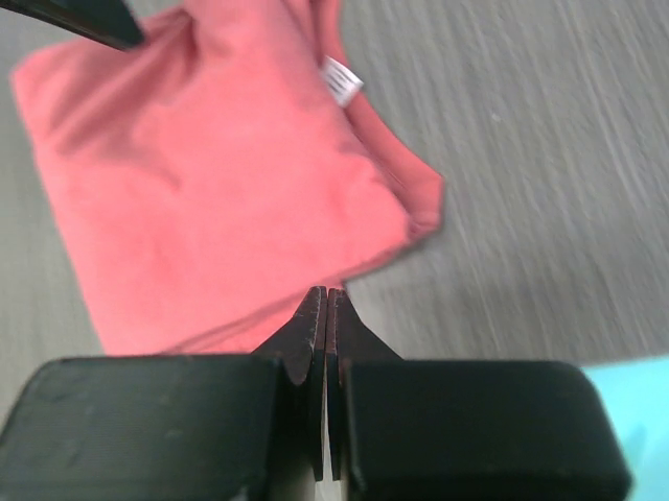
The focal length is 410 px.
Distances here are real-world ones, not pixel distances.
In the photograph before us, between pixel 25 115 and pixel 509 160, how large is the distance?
11.51 inches

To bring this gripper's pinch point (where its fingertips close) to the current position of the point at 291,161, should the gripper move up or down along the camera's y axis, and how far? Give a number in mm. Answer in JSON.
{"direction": "up", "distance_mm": 68}

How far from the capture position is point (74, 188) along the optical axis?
0.789ft

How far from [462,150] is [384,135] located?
1.92 inches

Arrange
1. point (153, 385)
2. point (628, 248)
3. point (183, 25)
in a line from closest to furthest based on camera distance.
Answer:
point (153, 385), point (628, 248), point (183, 25)

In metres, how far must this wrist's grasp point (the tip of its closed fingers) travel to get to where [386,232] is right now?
0.079

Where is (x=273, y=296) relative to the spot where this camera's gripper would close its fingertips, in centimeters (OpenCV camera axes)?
(-3.3, 0.9, 8.3)

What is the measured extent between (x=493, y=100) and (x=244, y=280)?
0.599ft

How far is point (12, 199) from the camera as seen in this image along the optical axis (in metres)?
0.314

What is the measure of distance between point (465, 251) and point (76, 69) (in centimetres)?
25.4

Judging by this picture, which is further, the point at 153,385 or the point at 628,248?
the point at 628,248

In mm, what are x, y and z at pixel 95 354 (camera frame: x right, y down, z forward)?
(-168, 73, 283)

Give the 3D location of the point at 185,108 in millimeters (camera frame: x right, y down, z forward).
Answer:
(-90, -85, 243)

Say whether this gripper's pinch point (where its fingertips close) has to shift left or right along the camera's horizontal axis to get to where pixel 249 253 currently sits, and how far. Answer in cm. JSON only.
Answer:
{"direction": "left", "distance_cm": 4.6}

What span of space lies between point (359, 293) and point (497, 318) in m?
0.080

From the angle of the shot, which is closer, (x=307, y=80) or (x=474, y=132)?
(x=307, y=80)

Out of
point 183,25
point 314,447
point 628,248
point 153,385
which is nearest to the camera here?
point 153,385

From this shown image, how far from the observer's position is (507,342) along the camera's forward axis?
0.749ft

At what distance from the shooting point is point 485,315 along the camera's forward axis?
233mm

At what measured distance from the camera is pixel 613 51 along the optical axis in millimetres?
234

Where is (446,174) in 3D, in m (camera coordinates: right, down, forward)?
(0.067, -0.045, 0.247)

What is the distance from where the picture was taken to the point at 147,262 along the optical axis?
233 millimetres

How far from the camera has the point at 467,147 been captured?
0.806 ft

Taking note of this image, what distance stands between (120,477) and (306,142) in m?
0.212

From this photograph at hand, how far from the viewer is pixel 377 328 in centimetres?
24.4

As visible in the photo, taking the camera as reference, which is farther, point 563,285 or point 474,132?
point 474,132

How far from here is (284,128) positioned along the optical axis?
0.230 meters
